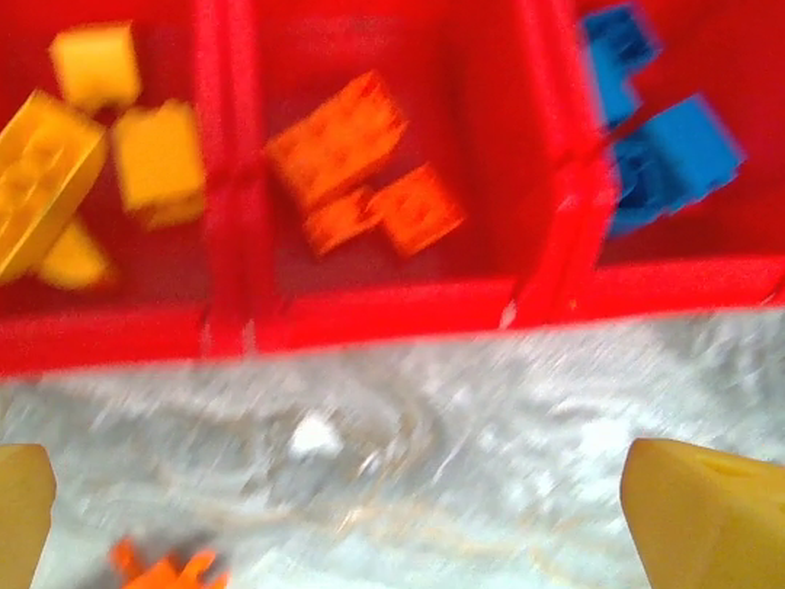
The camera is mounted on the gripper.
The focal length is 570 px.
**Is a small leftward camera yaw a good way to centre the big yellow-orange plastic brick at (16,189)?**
Yes

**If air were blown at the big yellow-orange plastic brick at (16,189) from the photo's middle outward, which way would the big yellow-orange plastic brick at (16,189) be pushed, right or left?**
Left

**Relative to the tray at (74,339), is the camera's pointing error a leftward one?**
No

